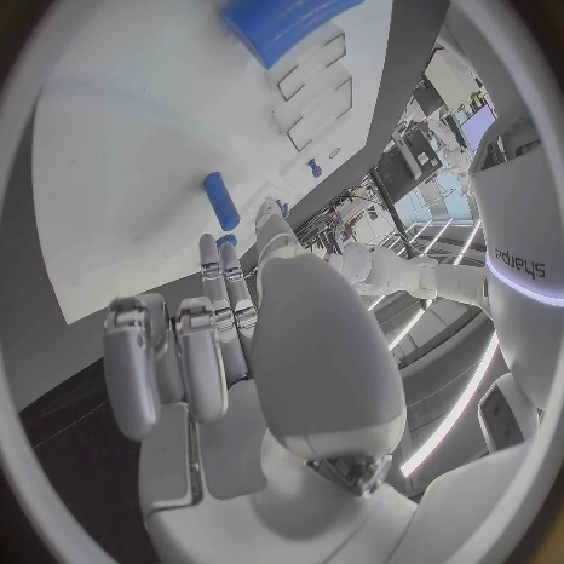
Is it the case that the surface at (230, 214) is closer to the camera than the surface at (370, 127)? Return a boolean.
Answer:
true
Can you estimate how far the surface at (247, 119) is from the surface at (166, 177) (cm)? Just the number.
Answer:
7.0
Range to the surface at (176, 182) (cm)? Just the number.
Answer:
10.4
Need depth of the surface at (345, 186) from the camera. Answer in cm. Just the number.
Answer:
54.4
Is it the case that the surface at (247, 119) lies farther from the camera than the surface at (137, 282)? Return a boolean.
Answer:
false
I need the actual distance from the surface at (230, 214) to the surface at (176, 182), not the on-screen one. Answer in cm. Just the number.
Answer:
5.2
Range to the surface at (166, 177) (cm)? Just the number.
Answer:
9.3
